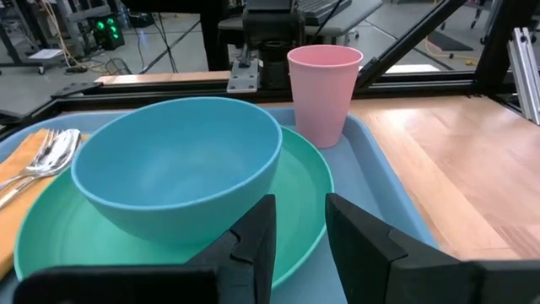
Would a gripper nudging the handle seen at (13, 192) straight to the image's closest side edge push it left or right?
left
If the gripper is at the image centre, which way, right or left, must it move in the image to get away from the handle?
right
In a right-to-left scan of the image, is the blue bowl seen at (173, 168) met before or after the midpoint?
after
